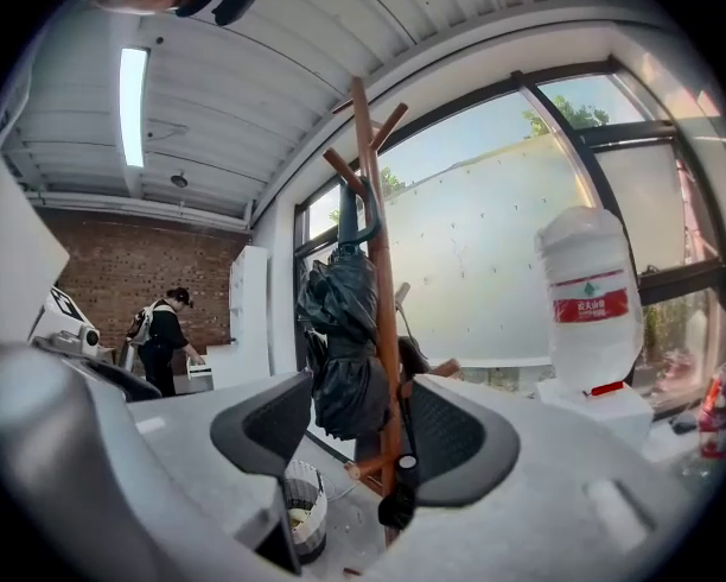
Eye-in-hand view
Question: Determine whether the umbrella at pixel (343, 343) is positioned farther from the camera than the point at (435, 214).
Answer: nope

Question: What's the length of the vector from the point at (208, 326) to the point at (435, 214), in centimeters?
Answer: 312.7 cm

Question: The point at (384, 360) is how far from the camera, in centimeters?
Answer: 21.6 cm

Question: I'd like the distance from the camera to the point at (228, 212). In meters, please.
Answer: 2.428 m

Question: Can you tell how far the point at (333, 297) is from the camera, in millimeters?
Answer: 181 mm

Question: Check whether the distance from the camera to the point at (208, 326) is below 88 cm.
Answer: nope

